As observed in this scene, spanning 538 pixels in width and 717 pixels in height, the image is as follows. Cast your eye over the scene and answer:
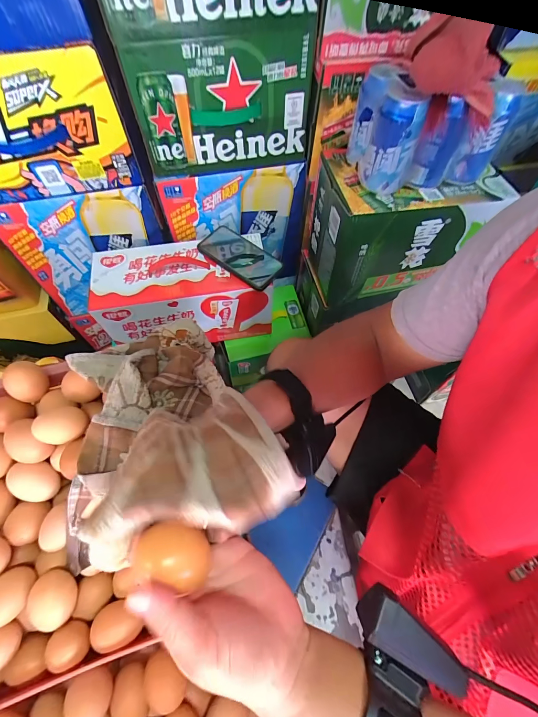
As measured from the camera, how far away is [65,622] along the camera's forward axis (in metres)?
0.32

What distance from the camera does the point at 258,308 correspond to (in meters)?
0.62

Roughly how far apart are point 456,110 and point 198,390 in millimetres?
472

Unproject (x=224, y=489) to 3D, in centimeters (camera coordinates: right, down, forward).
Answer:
(-2.9, 8.5, 20.3)

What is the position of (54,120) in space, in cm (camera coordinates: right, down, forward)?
(-31.4, -34.9, 45.8)

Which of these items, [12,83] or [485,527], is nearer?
[485,527]

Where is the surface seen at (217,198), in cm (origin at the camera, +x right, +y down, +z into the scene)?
(-9.7, -30.3, 59.3)

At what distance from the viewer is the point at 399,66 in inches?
16.20

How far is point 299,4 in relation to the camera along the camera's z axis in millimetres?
389

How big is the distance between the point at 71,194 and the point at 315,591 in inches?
37.58

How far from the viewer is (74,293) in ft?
2.28

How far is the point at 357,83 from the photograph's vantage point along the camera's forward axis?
476 mm

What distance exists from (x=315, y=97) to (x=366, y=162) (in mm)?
141

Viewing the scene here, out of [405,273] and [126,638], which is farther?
[405,273]

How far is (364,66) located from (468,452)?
54.7 cm

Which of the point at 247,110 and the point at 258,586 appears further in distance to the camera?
the point at 247,110

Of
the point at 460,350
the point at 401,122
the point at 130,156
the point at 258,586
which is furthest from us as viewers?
the point at 130,156

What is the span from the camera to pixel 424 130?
15.50 inches

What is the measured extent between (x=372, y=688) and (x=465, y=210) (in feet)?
1.84

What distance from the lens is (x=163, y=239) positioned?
0.63 meters

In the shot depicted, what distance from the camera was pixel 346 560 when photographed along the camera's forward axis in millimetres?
753

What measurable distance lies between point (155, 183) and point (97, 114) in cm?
11.7

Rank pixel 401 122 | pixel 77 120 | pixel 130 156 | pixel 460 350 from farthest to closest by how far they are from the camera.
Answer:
pixel 130 156, pixel 77 120, pixel 401 122, pixel 460 350
